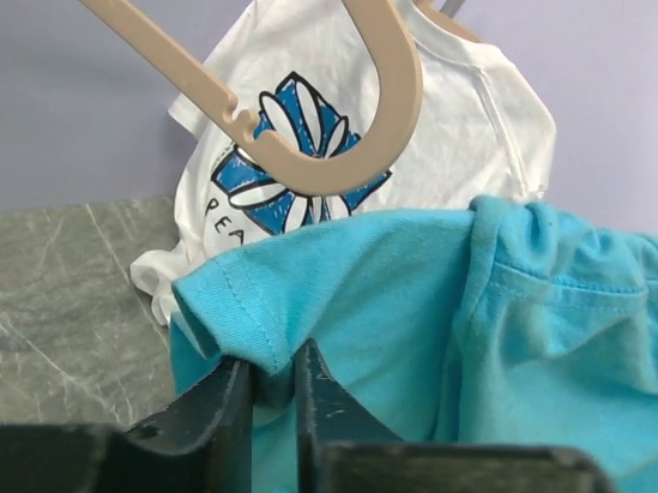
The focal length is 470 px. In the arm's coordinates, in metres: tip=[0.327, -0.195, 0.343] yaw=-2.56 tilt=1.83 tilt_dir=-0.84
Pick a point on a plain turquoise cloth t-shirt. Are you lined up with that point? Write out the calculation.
Plain turquoise cloth t-shirt: pixel (495, 323)
Going straight down, the gripper lands at: (279, 346)
Offset right in the picture ~ 0.059 m
Offset up in the picture ~ 0.008 m
Picture right, in the arm's axes = (cos(yaw), sin(yaw)) = (cos(-2.56), sin(-2.56)) = (-0.836, -0.549)
Picture up, in the arm's axes = (-sin(yaw), cos(yaw)) = (0.549, -0.836)
Move = offset right * picture right + offset up * picture up = 0.059 * (-0.836, -0.549) + 0.008 * (0.549, -0.836) = (-0.045, -0.039) m
Goal = tip + move = (0.327, -0.195) + (-0.045, -0.039) = (0.282, -0.234) m
Length of the move = sqrt((-0.045)**2 + (-0.039)**2) = 0.060 m
Lined up (within 0.02 m)? 0.060 >= 0.02, so no
